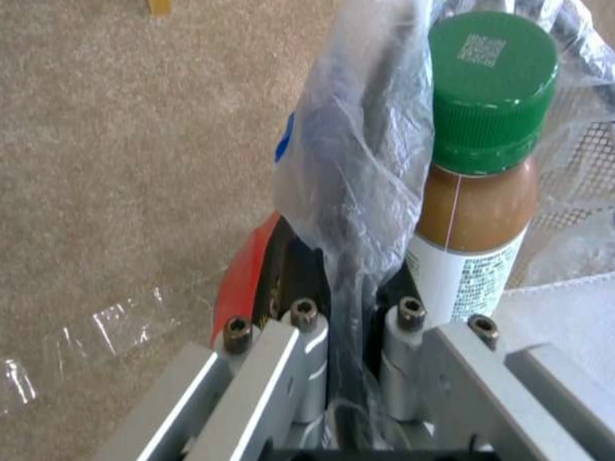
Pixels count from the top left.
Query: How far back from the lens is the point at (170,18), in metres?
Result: Its depth is about 0.468 m.
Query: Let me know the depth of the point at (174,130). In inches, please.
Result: Its depth is about 17.6 in.
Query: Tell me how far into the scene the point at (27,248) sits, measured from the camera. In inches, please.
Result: Looks like 14.5 in.
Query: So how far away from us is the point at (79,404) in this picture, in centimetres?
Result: 37.0 cm.
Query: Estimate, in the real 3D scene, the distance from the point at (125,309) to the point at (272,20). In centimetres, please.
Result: ~38.7 cm
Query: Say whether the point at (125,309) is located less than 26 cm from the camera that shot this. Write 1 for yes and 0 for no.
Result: 0
